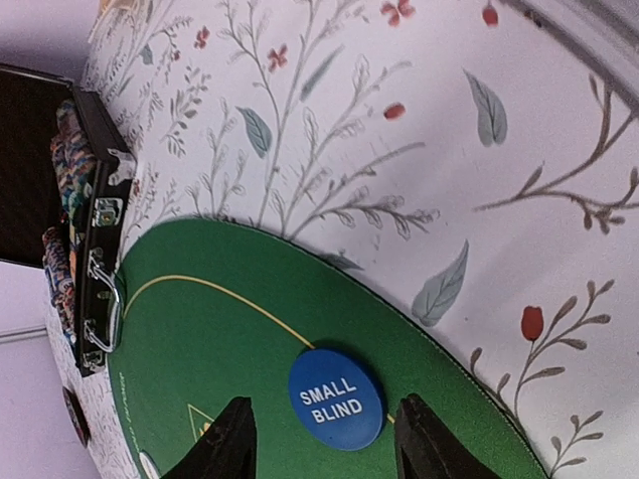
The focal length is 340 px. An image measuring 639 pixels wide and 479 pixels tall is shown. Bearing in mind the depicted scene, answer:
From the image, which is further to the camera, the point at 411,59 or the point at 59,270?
the point at 59,270

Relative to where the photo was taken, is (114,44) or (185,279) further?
(114,44)

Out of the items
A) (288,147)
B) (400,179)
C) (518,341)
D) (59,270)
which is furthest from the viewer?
(59,270)

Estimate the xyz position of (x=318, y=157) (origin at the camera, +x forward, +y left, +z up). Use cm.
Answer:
(13.5, 0.0, 3.3)

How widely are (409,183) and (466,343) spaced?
57 mm

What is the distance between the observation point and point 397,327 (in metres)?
0.117

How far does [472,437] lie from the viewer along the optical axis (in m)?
0.099

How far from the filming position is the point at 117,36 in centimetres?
28.9

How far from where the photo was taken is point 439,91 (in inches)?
4.08

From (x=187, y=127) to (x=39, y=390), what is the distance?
3.388 ft

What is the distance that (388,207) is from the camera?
118 mm

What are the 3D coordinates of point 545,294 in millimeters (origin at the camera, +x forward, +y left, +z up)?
(87, -68, -17)

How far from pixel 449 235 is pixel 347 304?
0.153 ft

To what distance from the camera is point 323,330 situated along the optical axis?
137 millimetres

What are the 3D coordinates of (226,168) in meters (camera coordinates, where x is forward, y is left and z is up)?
(0.170, 0.048, 0.036)

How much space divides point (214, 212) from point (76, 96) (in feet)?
0.890

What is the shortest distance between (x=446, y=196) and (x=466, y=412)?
0.244ft

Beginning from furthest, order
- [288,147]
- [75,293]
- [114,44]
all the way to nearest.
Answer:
[114,44] → [75,293] → [288,147]

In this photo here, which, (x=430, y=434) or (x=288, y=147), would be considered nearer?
(x=430, y=434)

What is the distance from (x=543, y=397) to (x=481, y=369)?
0.080ft

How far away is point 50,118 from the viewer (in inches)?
12.47

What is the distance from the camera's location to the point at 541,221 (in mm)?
88

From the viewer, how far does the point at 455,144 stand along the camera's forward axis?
0.335 feet
